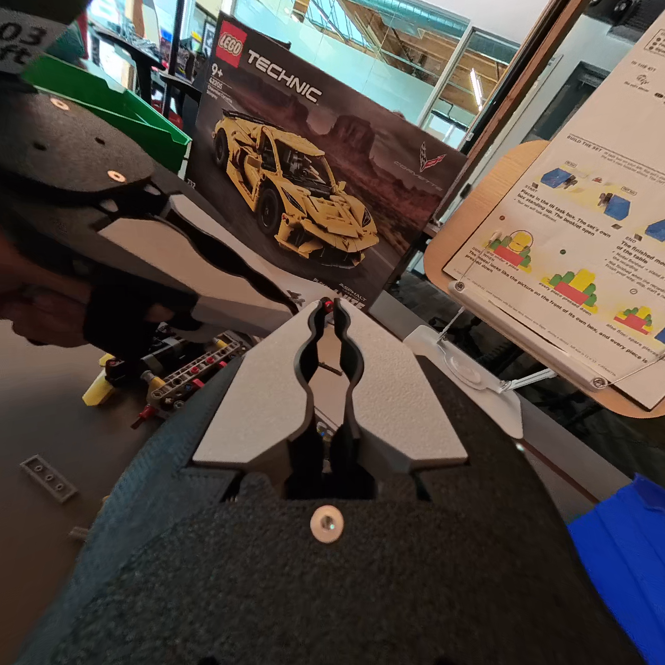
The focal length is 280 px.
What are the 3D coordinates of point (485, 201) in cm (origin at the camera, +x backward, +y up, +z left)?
(-39.4, 18.5, -21.6)

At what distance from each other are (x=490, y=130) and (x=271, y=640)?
2.73 metres

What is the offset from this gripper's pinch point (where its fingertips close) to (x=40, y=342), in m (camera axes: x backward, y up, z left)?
(-0.007, -0.021, 0.166)

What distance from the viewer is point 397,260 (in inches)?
15.94

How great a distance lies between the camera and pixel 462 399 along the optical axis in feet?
0.26

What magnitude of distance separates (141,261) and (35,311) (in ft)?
0.28

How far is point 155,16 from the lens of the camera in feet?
7.80

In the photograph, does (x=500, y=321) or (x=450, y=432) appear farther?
(x=500, y=321)

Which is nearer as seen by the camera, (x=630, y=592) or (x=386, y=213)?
(x=630, y=592)

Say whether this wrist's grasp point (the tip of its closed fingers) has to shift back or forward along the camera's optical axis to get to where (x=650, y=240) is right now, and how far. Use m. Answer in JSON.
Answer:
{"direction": "forward", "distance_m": 0.178}

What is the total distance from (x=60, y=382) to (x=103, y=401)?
1.25 inches

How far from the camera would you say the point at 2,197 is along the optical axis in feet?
0.28

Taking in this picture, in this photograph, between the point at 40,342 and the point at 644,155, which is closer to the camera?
the point at 40,342

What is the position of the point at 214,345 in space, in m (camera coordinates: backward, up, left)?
(-0.250, -0.012, 0.105)

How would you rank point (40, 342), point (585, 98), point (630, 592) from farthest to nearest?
point (585, 98) → point (630, 592) → point (40, 342)

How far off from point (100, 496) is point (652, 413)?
1.712 ft

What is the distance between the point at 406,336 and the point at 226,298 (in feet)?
1.41

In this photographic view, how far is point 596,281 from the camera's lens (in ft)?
1.13

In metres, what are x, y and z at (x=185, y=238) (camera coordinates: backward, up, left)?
(-0.127, 0.043, 0.067)

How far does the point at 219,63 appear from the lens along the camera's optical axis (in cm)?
38.9

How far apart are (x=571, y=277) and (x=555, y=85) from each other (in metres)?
3.82

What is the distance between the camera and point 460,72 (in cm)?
330.1

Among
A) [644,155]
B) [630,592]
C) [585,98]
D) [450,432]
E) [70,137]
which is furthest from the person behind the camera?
[585,98]

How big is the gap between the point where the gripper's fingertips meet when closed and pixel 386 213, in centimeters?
28.8

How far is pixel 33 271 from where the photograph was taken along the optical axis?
112mm

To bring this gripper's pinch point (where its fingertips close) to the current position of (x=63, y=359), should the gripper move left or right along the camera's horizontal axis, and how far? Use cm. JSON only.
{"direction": "left", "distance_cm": 19.5}

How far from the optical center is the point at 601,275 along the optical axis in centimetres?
34.3
